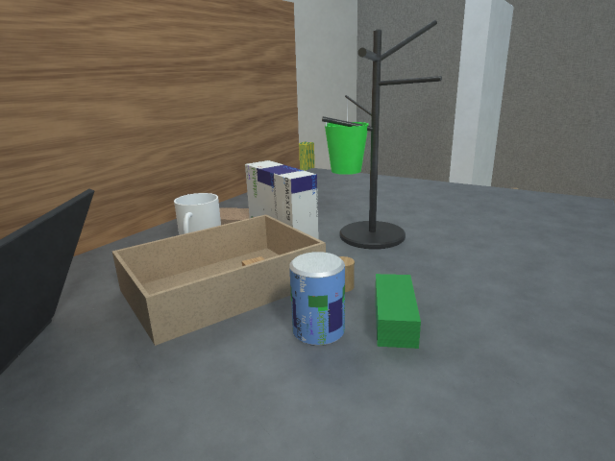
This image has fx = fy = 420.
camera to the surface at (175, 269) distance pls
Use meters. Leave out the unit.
0.777
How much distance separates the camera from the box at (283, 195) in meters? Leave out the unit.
0.807
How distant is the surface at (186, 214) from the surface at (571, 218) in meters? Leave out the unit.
0.891
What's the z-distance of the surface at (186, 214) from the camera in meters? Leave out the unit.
0.835
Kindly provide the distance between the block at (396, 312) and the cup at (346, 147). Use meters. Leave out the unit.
0.393
